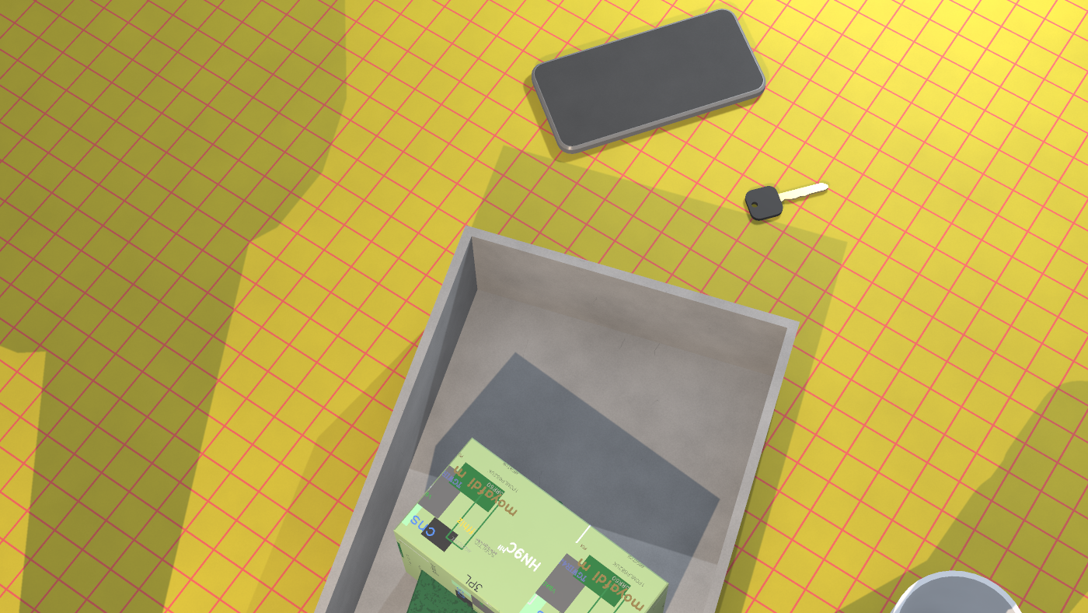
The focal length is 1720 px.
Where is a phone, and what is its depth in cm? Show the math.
Position in the image: (647, 81)
Opposite edges: (544, 112), (751, 48)
Span in pixels = sqrt((751 - 544)^2 + (112 - 48)^2) = 217 px
Actual span: about 14.4 cm
Depth = focal length * actual span / span in pixels = 1720 * 14.4 / 217 = 114.1 cm
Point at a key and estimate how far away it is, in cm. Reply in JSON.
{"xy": [774, 200], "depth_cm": 108.2}
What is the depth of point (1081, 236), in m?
1.072
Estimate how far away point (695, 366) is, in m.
1.036
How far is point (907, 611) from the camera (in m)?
0.938
